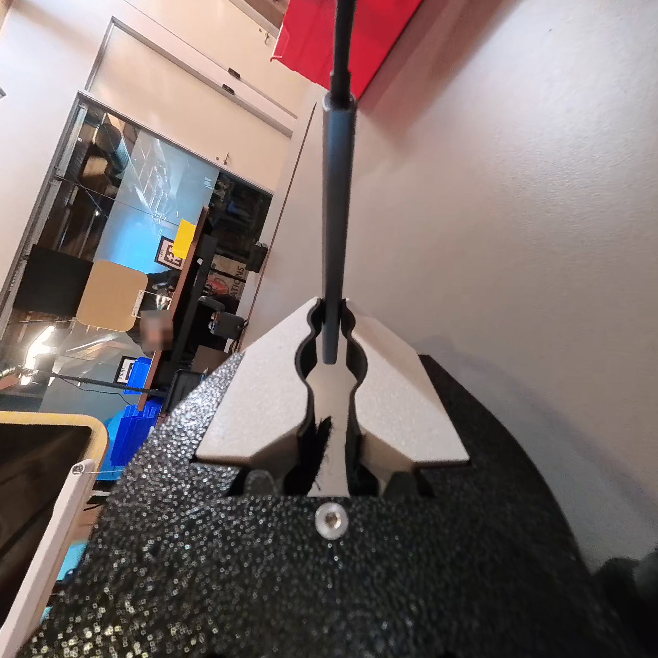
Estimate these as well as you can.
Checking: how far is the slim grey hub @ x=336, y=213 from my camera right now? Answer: ~9.3cm
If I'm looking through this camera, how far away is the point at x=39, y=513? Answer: ~33.7cm
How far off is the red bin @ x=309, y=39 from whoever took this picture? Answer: ~27.7cm
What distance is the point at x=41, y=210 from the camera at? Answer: ~293.4cm
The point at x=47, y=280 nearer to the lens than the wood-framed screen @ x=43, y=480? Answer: no
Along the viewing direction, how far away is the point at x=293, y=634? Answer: ~3.8cm
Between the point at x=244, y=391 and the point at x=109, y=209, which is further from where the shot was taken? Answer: the point at x=109, y=209
